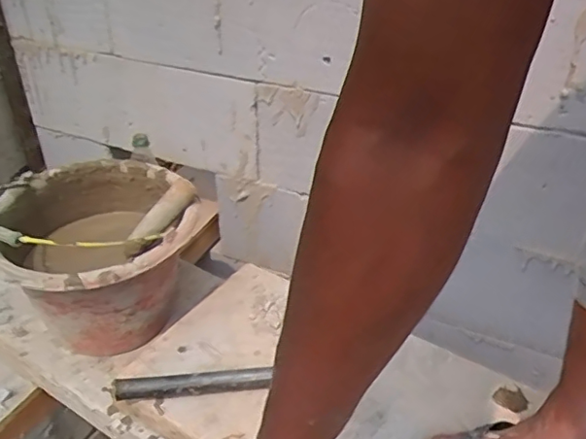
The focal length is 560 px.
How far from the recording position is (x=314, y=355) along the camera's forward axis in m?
0.323

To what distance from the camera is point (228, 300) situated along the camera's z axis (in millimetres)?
867

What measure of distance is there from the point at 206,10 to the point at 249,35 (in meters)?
0.086

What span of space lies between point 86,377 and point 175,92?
1.768 ft

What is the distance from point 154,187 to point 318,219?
650mm

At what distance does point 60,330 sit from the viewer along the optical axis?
2.602 feet

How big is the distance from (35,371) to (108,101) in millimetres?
608

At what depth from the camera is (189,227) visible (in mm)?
771

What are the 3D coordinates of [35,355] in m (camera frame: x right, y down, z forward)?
(-0.389, 0.207, 0.834)

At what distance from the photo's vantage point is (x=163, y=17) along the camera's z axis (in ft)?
3.263

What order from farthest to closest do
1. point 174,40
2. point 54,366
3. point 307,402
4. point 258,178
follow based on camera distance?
point 258,178, point 174,40, point 54,366, point 307,402

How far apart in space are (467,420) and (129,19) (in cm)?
87.3

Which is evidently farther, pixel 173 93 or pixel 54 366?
pixel 173 93

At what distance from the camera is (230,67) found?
97.6cm

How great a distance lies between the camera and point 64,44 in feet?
3.672

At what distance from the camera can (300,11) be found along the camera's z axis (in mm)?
869

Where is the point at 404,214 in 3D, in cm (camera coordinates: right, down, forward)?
(5.5, -0.3, 28.3)

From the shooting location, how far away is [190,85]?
1.037 meters

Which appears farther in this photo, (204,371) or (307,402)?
(204,371)

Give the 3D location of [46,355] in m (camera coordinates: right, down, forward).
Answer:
(-0.373, 0.206, 0.834)

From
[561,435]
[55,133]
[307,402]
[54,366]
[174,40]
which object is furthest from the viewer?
[55,133]

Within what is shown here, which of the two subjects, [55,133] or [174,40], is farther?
[55,133]

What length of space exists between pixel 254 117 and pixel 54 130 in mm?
540
